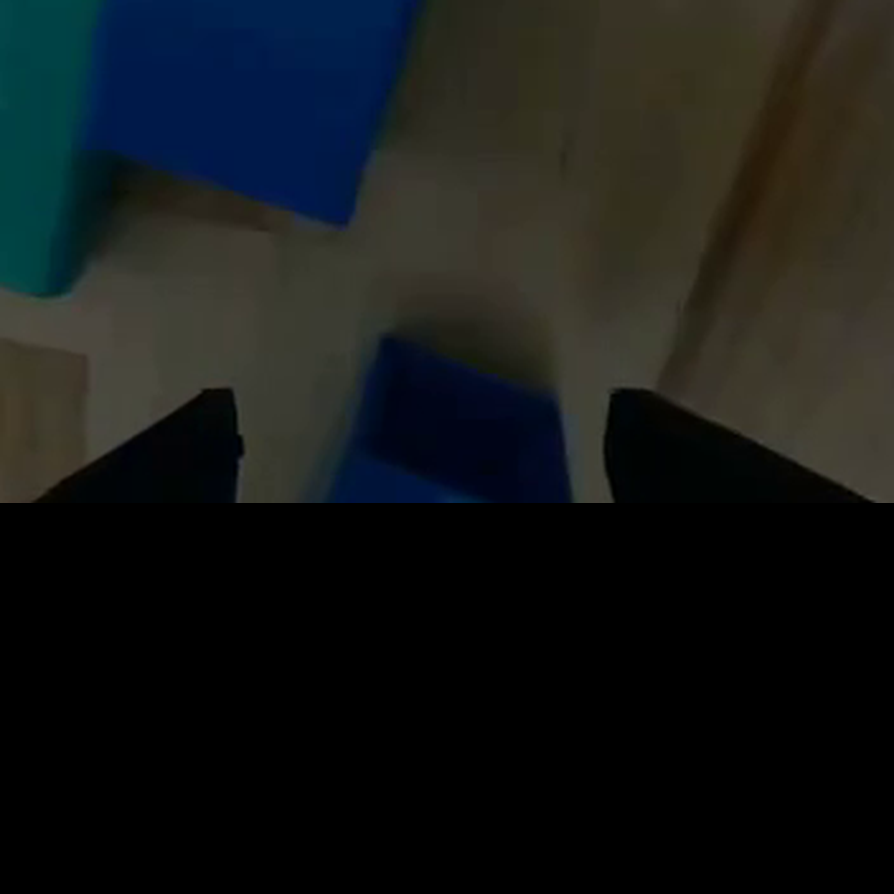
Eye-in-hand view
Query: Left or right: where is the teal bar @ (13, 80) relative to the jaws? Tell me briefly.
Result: The teal bar @ (13, 80) is positioned to the gripper's left.
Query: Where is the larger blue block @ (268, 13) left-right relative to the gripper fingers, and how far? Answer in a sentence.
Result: The TCP must translate sideways to align with the larger blue block @ (268, 13), by 1.9 cm to the left.
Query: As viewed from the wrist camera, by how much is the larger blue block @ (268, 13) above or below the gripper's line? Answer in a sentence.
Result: The up/down move of the end effector in its own frame that lines it up with the larger blue block @ (268, 13) is 5.3 cm up.
